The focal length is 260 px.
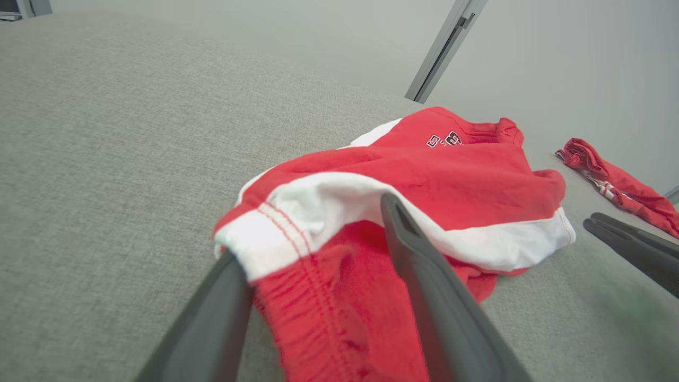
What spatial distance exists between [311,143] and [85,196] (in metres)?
0.155

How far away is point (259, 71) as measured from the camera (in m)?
0.314

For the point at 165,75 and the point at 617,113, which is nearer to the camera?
the point at 165,75

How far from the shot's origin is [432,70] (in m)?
0.695

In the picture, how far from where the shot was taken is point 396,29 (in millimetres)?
623

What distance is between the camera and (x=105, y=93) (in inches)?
7.86

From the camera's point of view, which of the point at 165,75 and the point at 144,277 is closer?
the point at 144,277

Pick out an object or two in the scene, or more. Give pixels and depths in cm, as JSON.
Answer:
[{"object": "red shorts", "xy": [451, 180], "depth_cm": 17.8}]

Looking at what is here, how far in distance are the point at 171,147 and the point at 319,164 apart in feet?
0.348

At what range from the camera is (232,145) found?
0.660 ft

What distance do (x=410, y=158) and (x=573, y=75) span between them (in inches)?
31.53

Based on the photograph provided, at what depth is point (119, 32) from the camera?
29.1 cm

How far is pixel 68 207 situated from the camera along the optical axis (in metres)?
0.133

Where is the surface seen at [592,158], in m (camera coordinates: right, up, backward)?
(0.440, 0.045, -0.432)

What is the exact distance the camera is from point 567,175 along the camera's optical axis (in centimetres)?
40.9

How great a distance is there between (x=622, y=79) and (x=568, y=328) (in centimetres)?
85.4

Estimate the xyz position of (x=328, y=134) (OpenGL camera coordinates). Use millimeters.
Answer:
(-9, 48, -251)

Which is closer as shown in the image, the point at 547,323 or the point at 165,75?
the point at 547,323
